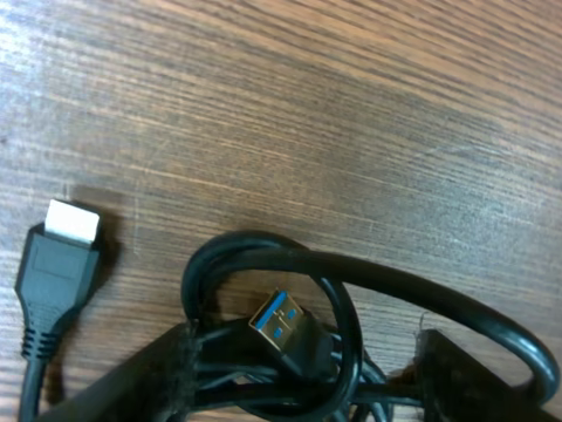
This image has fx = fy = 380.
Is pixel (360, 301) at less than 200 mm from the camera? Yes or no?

Yes.

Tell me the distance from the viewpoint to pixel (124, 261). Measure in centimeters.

Measured from the camera, pixel (124, 261) is 12.9 cm away.

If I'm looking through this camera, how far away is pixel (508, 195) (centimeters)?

The distance from the camera to pixel (508, 195) is 14.4 cm.

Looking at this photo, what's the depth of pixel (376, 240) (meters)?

Measured from the camera, pixel (376, 240) is 0.141 m away.

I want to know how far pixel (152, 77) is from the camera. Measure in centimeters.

Pixel (152, 77) has a depth from the camera of 11.6 cm.

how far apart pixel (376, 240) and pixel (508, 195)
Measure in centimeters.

Going straight from pixel (376, 240) to pixel (508, 195) covers 5.8 cm.

